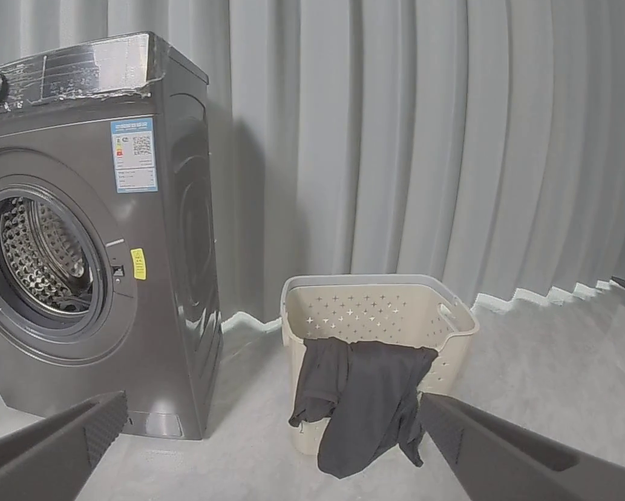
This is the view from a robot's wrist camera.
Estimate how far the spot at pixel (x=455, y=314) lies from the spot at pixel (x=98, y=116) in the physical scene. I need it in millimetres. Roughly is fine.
778 millimeters
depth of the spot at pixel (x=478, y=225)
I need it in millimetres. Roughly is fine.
1157 millimeters
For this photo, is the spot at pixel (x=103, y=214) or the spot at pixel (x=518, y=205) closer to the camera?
the spot at pixel (x=103, y=214)
